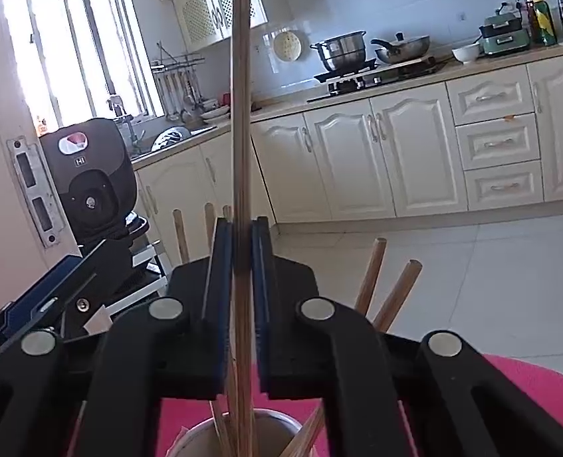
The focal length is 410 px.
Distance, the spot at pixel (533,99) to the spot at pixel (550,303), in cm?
~90.2 centimetres
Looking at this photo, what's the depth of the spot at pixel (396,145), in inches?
~80.2 inches
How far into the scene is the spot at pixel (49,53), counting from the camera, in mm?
~2090 millimetres
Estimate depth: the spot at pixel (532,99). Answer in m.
~1.546 metres
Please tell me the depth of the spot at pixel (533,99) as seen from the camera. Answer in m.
~1.543 metres
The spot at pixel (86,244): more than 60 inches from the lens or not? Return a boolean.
false
